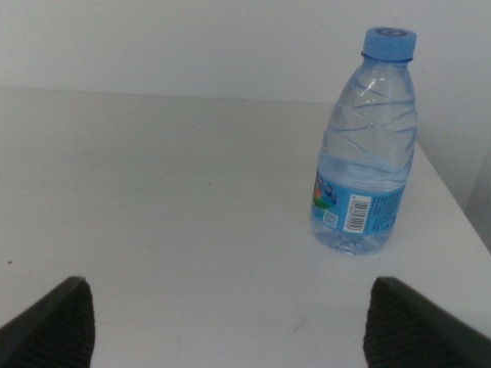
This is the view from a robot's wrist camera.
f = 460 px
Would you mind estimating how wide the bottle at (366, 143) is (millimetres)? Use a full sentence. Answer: The bottle at (366, 143) is approximately 61 millimetres in width.
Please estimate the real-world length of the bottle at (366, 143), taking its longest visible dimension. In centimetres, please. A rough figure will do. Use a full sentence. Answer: The estimate for the length of the bottle at (366, 143) is 16 centimetres.
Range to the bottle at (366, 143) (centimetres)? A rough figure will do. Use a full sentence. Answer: The bottle at (366, 143) lies at roughly 32 centimetres from the camera.
